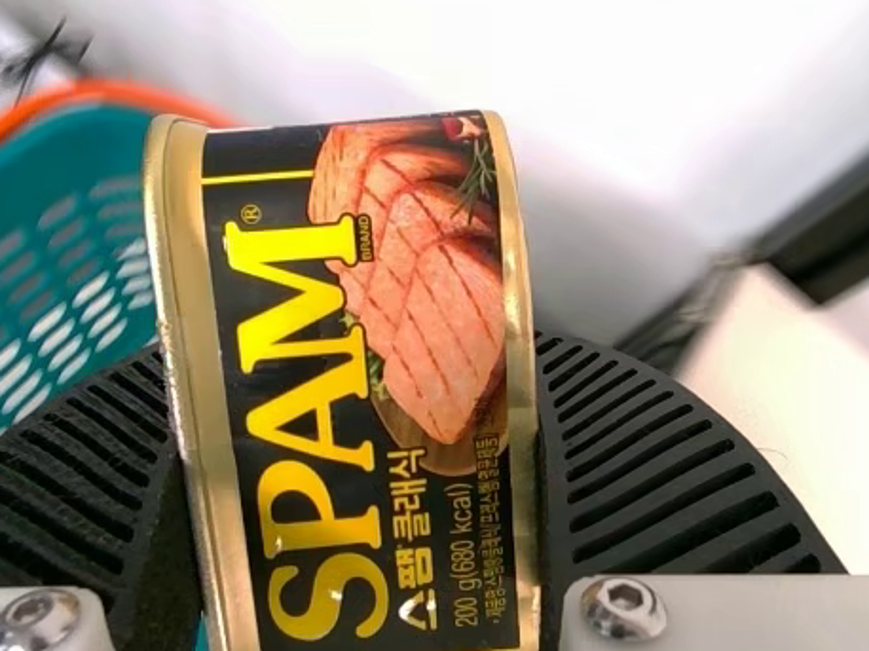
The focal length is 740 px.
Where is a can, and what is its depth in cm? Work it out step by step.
Position in the image: (344, 298)
Opposite edges: (177, 429), (533, 388)
Apparent size = sqrt((533 - 177)^2 + (429 - 388)^2) = 358 px
Physical size: about 4.6 cm
Distance from the camera = focal length * physical size / apparent size = 740 * 4.6 / 358 = 9.5 cm
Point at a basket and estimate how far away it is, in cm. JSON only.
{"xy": [2, 291], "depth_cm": 36.2}
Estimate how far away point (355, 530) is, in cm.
9.8
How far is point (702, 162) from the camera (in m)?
0.40
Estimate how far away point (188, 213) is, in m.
0.09
